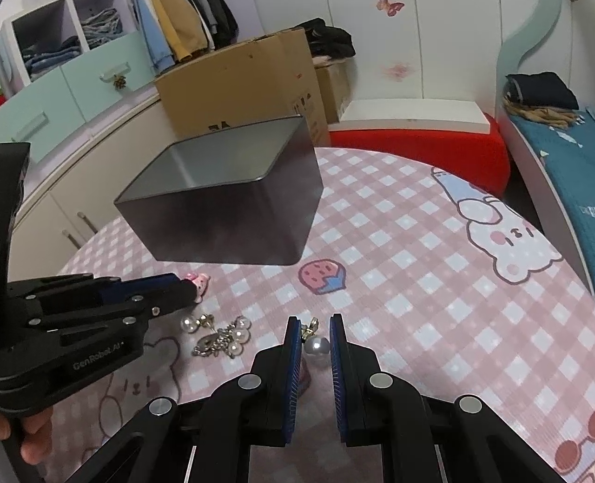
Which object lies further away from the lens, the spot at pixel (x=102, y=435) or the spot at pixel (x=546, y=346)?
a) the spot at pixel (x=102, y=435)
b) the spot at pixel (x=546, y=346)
a
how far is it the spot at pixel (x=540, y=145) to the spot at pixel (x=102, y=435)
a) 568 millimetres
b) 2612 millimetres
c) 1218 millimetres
c
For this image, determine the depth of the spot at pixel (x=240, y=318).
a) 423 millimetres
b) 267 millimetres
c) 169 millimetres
c
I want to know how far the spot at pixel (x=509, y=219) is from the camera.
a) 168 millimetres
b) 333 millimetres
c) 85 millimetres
a
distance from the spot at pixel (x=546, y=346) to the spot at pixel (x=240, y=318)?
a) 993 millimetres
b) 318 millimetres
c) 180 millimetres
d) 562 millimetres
c
